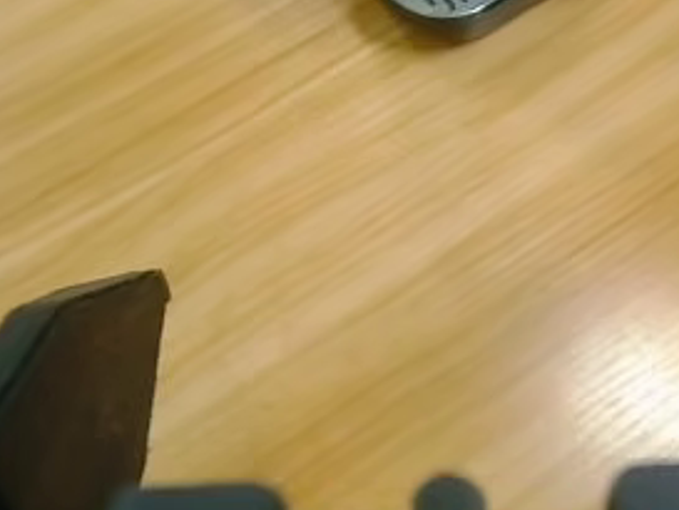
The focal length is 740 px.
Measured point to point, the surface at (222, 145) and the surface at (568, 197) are 14.6 cm apart.
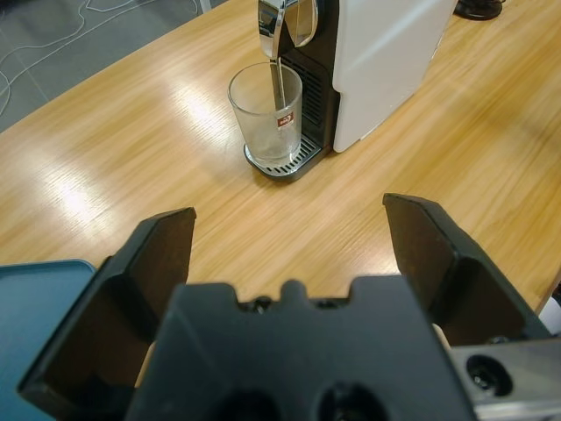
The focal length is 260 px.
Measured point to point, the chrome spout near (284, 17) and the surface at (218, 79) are 26.2 cm apart.
